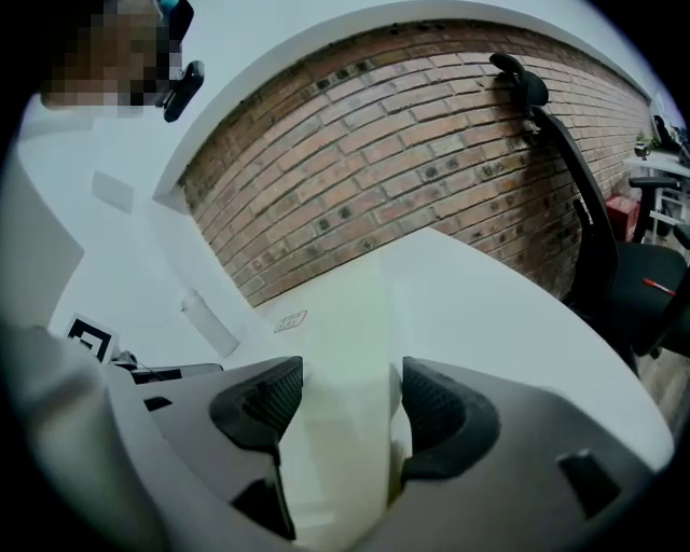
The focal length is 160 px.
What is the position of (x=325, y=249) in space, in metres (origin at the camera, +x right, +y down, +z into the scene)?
(-0.081, -0.097, 0.566)

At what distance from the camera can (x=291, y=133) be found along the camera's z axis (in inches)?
16.26

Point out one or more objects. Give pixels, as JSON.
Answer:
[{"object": "black office chair", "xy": [604, 249]}, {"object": "panel", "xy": [346, 314]}]

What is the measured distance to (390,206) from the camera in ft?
1.581

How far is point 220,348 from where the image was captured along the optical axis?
36.5 centimetres

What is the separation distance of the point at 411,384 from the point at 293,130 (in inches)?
26.20

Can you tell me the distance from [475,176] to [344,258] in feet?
1.739

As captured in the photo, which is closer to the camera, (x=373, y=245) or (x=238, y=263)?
(x=373, y=245)

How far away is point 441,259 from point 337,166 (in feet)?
1.339

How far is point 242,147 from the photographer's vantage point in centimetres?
43.6

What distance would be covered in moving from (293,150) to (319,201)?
0.194 meters

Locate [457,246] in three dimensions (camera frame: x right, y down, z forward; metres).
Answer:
(0.222, -0.062, 0.292)

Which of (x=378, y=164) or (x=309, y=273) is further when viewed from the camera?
(x=309, y=273)

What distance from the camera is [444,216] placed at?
46.9 centimetres

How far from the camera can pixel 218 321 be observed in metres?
0.380

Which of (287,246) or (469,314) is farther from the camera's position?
(287,246)

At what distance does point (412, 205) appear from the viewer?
1.544 feet

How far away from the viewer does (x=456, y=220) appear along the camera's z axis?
0.467 meters
